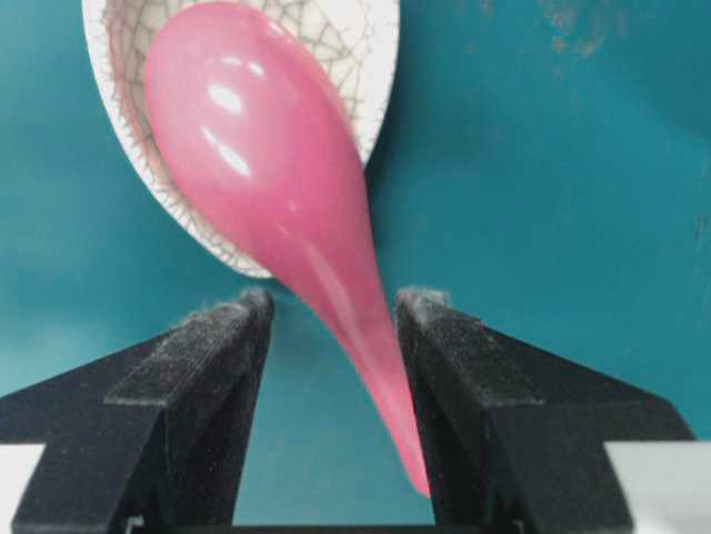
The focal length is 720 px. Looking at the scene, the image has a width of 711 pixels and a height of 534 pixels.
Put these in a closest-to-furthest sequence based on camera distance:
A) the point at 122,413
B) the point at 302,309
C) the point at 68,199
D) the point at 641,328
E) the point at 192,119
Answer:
1. the point at 122,413
2. the point at 192,119
3. the point at 68,199
4. the point at 302,309
5. the point at 641,328

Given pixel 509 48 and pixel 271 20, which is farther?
pixel 509 48

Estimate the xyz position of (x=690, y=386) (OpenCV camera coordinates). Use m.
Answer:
(0.115, 0.037, 0.246)

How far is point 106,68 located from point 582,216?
0.461 ft

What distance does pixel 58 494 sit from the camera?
2.91 inches

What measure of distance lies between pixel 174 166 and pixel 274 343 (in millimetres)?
61

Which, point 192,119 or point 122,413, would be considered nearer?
point 122,413

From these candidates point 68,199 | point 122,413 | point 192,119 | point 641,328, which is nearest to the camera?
point 122,413

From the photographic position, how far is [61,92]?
0.514 ft

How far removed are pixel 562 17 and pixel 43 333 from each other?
15.6cm

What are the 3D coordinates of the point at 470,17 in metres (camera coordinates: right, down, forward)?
(0.031, -0.067, 0.187)

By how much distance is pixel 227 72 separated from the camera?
5.51 inches

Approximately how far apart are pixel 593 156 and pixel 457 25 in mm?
58

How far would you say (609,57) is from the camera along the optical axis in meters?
0.205

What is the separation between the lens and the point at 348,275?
0.157 metres

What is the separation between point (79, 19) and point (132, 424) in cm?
10.5

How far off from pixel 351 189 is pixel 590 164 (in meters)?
0.092

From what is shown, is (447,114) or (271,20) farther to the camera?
(447,114)

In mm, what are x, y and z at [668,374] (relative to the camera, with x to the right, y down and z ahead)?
(106, 32, 241)

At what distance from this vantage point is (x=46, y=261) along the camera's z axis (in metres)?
0.163

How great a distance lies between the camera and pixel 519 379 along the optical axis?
0.326 feet

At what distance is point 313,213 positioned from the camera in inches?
5.79

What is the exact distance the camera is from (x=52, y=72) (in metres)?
0.155
